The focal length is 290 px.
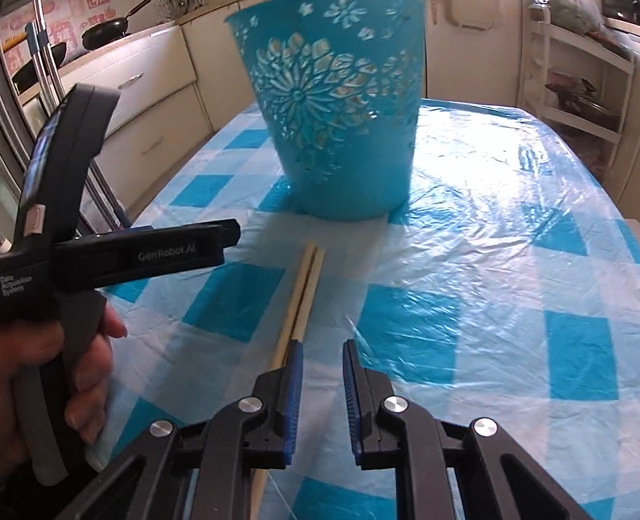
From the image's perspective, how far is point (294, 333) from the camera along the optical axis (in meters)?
0.152

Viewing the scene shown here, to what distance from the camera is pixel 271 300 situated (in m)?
0.175

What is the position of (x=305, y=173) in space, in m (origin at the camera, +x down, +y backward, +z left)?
(-0.059, -0.192, 0.010)

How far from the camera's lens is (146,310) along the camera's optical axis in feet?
0.602

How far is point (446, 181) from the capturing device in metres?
0.232

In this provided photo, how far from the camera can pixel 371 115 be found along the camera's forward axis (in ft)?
0.490

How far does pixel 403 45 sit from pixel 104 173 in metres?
1.196

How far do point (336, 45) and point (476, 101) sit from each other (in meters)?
1.108

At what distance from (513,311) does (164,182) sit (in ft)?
4.745

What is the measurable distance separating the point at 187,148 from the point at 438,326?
1520mm

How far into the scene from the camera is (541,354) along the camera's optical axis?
11.7 centimetres

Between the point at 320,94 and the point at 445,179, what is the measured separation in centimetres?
14.7

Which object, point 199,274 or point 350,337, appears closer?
point 350,337

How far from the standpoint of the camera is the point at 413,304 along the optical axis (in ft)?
0.515

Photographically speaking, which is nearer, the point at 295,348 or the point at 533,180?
the point at 295,348

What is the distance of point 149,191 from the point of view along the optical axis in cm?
114.2

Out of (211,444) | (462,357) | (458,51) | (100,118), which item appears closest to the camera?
(211,444)

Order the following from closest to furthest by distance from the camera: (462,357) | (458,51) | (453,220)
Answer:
(462,357), (453,220), (458,51)

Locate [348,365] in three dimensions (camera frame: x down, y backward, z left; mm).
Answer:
(38, -100, -10)

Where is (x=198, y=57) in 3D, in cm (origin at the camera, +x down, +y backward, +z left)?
(-100.6, -107.9, 59.3)

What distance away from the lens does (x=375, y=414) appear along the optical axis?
0.074 metres

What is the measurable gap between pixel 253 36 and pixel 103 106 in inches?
3.39

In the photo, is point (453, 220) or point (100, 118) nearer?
point (100, 118)
